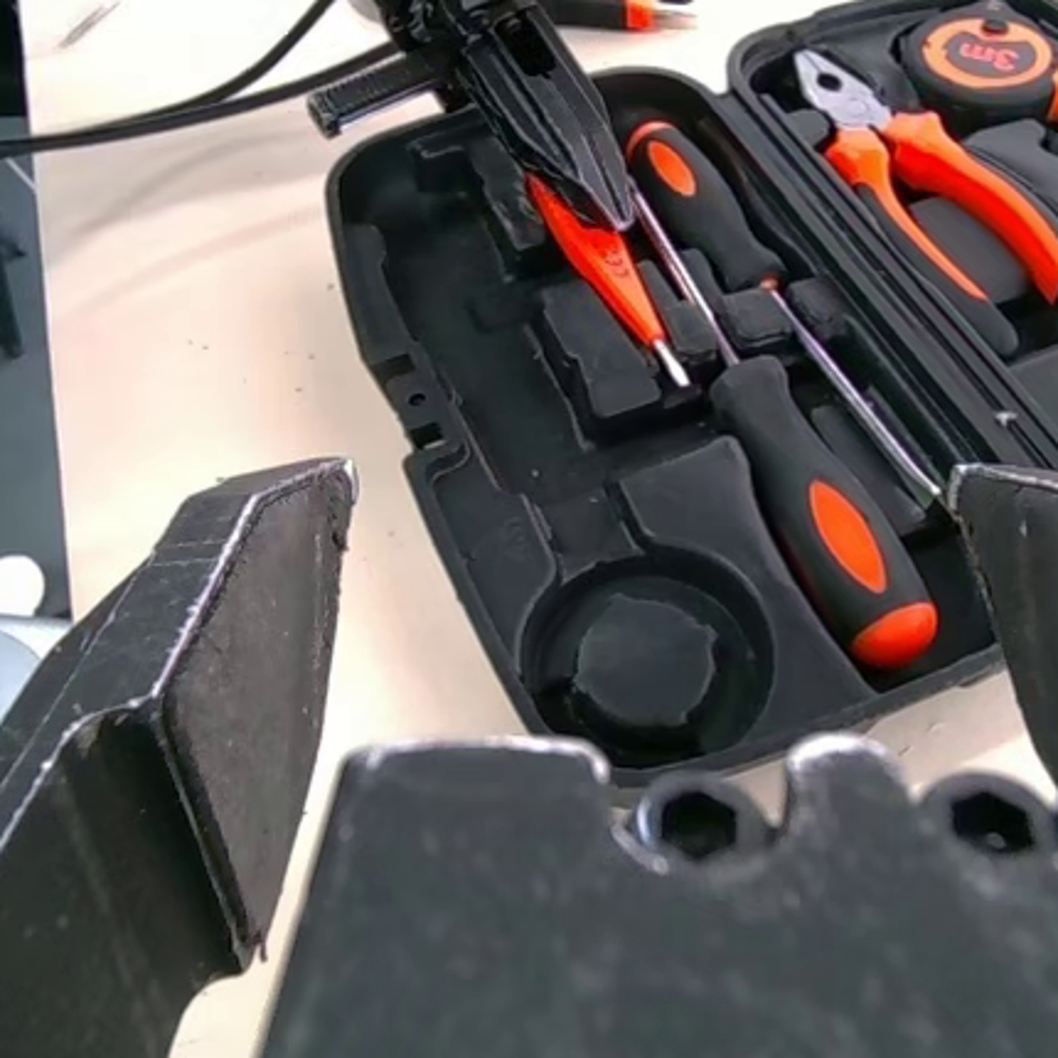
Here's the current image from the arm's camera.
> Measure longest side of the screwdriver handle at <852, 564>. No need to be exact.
It comes to about 9 centimeters.
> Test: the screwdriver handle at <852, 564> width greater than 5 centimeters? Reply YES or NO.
NO.
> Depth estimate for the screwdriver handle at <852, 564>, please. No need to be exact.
I'd estimate 23 centimeters.
